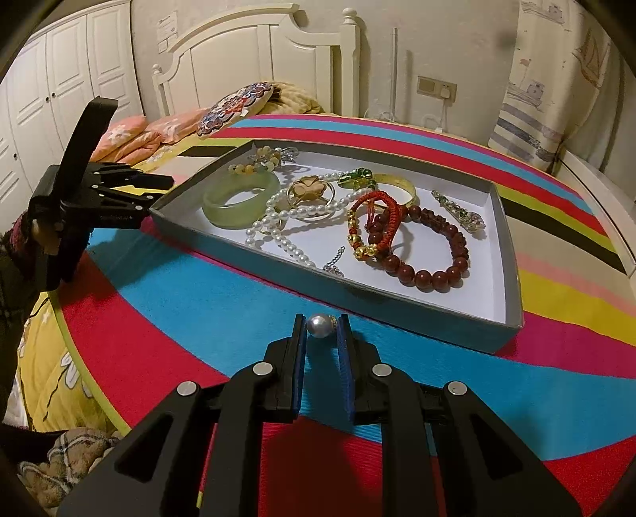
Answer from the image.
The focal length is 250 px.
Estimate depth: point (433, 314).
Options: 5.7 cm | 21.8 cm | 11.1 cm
11.1 cm
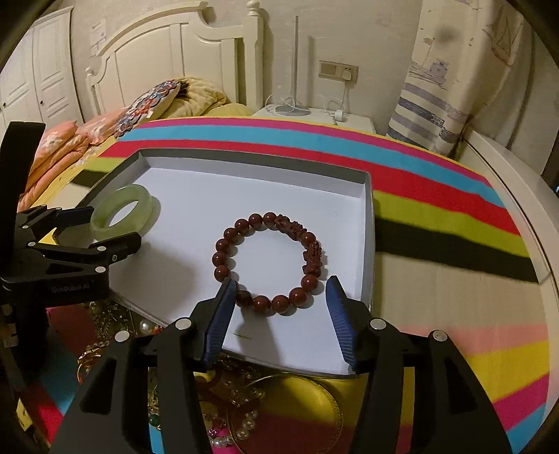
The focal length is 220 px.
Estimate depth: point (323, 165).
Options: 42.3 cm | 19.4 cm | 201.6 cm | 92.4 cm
19.4 cm
